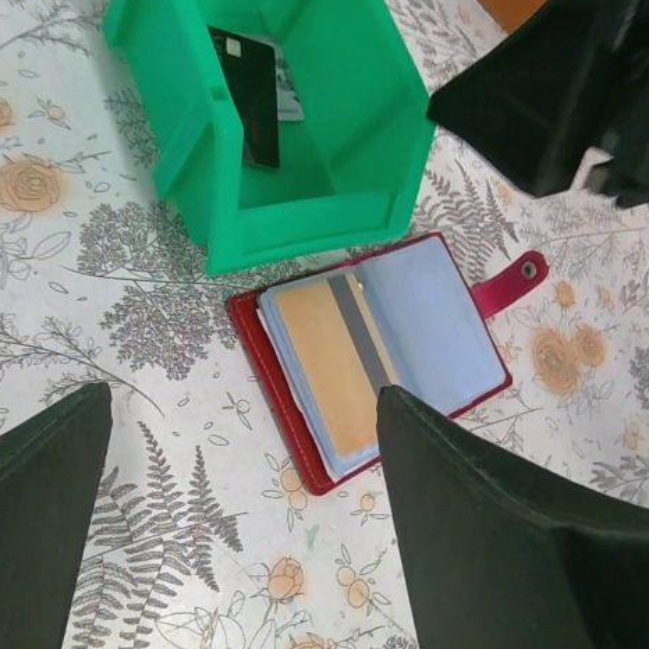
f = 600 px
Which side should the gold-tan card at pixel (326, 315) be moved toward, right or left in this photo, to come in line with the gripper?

left

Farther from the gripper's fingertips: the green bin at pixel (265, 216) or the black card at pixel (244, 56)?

black card

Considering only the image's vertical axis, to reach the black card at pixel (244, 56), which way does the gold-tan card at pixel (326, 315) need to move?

up

